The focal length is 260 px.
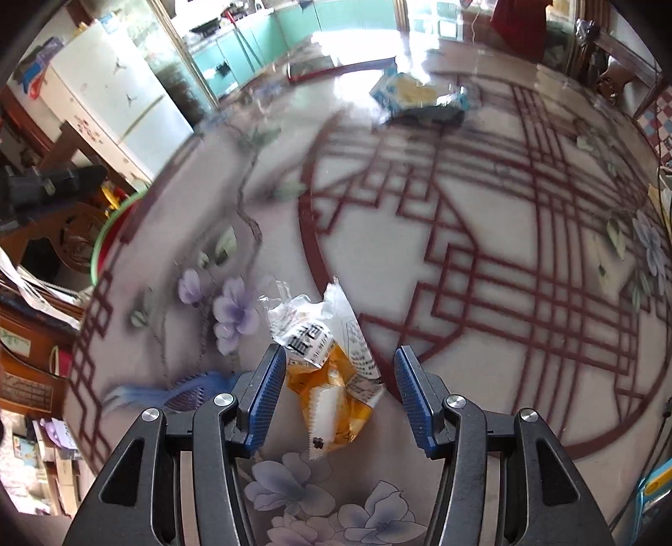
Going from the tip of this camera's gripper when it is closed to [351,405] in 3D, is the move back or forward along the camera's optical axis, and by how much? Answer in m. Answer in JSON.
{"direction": "back", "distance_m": 0.019}

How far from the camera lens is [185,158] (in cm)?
26.8

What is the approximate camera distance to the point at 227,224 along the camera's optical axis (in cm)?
19.9

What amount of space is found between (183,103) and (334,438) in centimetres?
212.4

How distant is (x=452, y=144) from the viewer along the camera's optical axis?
0.609 ft

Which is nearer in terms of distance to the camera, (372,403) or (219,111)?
(372,403)

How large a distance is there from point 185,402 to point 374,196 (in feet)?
0.667

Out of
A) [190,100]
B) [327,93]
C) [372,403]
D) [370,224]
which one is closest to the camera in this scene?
[372,403]

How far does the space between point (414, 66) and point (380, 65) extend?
0.049m

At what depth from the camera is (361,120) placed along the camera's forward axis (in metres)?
0.218

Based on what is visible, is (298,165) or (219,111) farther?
(219,111)

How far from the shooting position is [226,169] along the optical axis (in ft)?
0.758

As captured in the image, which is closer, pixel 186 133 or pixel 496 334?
pixel 496 334

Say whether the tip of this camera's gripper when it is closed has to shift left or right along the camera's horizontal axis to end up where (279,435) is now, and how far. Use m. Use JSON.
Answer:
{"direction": "left", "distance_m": 0.035}

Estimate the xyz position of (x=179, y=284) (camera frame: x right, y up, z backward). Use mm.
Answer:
(-131, -1, -187)

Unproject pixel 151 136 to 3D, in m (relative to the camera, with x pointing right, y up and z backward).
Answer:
(-1.164, 0.921, -1.115)

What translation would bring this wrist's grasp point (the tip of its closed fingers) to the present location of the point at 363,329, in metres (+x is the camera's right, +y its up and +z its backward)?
(0.014, 0.010, -0.016)

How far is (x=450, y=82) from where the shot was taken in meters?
0.230

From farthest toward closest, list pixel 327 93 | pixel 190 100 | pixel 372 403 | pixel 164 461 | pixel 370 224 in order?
1. pixel 190 100
2. pixel 327 93
3. pixel 370 224
4. pixel 372 403
5. pixel 164 461

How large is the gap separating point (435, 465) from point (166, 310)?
222 mm

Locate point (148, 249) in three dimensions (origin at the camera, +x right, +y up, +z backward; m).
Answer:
(-0.197, 0.036, -0.216)

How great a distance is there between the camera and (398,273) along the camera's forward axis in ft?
0.503

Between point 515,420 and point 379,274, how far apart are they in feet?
0.367

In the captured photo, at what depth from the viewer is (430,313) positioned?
0.141 m

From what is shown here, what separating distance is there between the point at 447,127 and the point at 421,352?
0.665ft

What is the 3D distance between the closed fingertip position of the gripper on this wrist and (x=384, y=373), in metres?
0.028

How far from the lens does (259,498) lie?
0.115 metres
